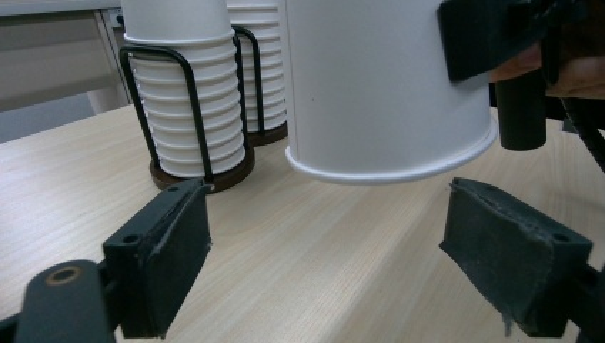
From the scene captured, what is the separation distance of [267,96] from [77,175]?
211mm

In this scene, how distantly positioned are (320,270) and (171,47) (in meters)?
0.191

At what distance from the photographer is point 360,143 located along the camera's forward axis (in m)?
0.105

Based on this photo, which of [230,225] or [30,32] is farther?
[30,32]

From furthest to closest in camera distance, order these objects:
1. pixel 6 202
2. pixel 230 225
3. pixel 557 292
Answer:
pixel 6 202, pixel 230 225, pixel 557 292

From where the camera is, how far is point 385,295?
198mm

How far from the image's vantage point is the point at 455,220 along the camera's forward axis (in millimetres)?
92

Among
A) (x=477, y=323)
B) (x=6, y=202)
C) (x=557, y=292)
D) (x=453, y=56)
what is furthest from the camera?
(x=6, y=202)

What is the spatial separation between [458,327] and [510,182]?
176 millimetres

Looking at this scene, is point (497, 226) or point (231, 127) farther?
point (231, 127)

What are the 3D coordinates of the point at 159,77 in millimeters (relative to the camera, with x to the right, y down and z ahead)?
(-109, -72, 235)

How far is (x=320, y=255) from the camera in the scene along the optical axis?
0.226 meters

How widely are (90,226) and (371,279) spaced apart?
0.227 m

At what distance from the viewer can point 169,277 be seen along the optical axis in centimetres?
7.4

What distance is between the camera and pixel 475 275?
0.083 metres

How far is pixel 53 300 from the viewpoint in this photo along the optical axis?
0.179 ft

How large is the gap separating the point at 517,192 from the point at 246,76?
27.9cm

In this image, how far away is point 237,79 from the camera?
0.272 meters

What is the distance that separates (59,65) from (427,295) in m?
1.368

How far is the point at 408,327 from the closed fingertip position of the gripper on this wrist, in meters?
0.119

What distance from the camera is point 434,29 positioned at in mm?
94

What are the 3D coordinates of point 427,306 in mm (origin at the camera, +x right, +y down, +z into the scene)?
(77, 83, 191)

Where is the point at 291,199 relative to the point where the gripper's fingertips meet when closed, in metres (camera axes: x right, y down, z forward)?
(-0.019, 0.017, 0.165)

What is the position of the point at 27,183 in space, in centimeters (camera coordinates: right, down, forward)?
(-27.0, 1.1, 30.2)

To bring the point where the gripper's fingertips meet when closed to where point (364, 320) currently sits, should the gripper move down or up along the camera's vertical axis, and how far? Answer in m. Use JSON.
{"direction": "down", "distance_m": 0.081}

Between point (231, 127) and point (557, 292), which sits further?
point (231, 127)

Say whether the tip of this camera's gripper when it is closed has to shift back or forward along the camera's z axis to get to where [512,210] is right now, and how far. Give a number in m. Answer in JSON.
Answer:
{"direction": "back", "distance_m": 0.040}
